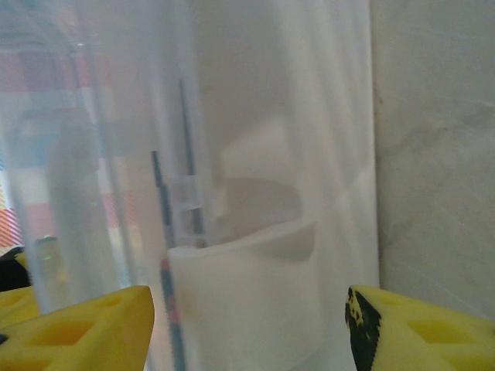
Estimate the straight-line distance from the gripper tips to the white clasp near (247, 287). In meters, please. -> About 0.005 m from the white clasp near (247, 287).
